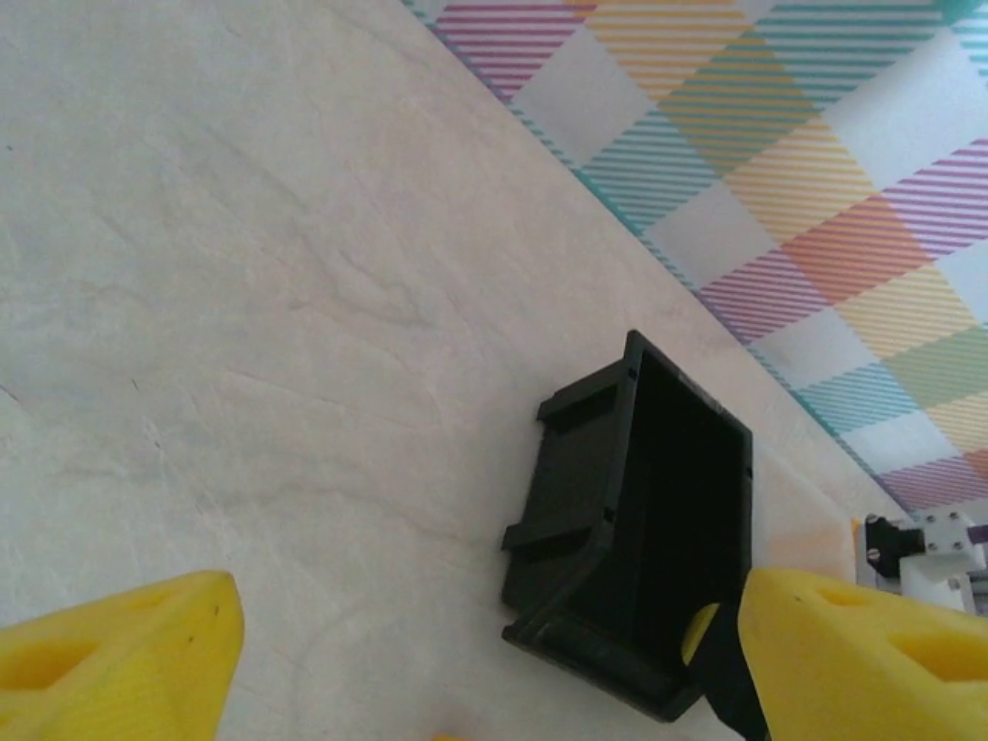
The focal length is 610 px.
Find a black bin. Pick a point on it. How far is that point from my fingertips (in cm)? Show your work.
Where the fingertips would meet: at (490, 601), depth ≈ 9.3 cm
Black bin: at (629, 539), depth ≈ 38.8 cm
Ahead = object depth − fingertip depth = 38.8 − 9.3 = 29.5 cm
Right of the fingertips ≈ 9.2 cm
Down from the fingertips ≈ 7.2 cm
Distance = √(ahead² + right² + down²) = √(29.5² + 9.2² + 7.2²) = 31.7 cm
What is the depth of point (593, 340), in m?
0.463
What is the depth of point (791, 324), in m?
0.609
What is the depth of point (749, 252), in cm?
56.5
